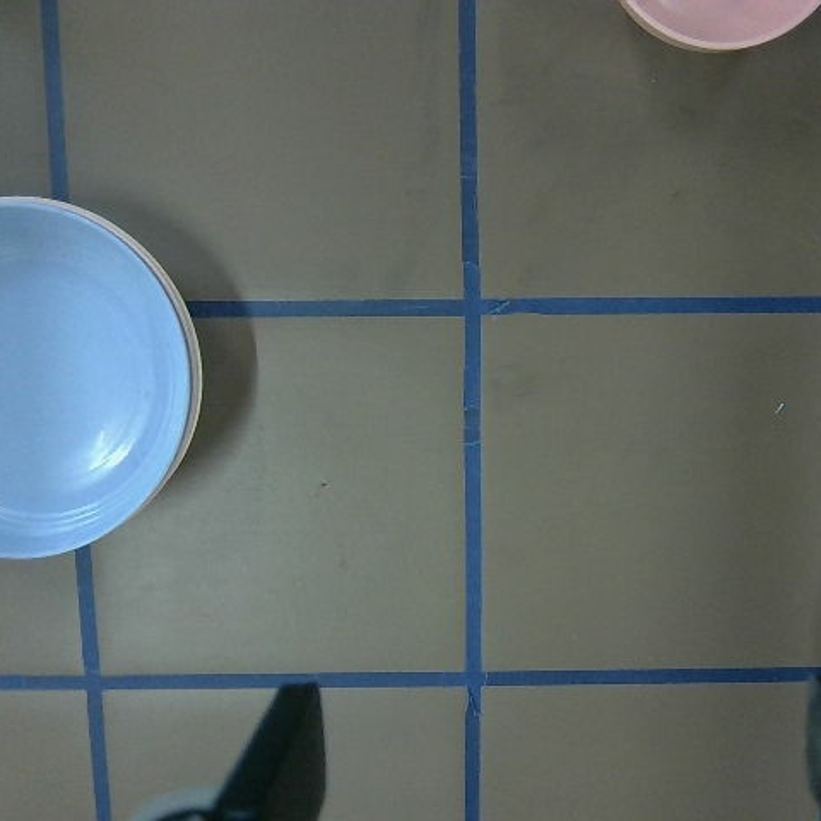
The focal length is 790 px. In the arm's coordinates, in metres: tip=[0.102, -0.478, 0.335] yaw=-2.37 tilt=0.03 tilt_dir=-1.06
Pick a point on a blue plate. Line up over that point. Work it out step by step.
Blue plate: at (74, 342)
Where the gripper would land: (519, 467)
Error right in the image ≈ -0.270 m
Error up in the image ≈ 0.081 m
Image right, in the arm's axes = (cos(yaw), sin(yaw)) = (cos(-2.37), sin(-2.37)) = (-0.717, -0.697)
Image up, in the arm's axes = (-sin(yaw), cos(yaw)) = (0.697, -0.717)
Move = error right × image right + error up × image up = -0.270 × (-0.717, -0.697) + 0.081 × (0.697, -0.717) = (0.250, 0.130) m
New position = tip + move = (0.102, -0.478) + (0.250, 0.130) = (0.352, -0.348) m
Distance to move = √(0.250² + 0.130²) = 0.282 m
Lined up already (within 0.02 m)? 0.282 ≥ 0.02, so no
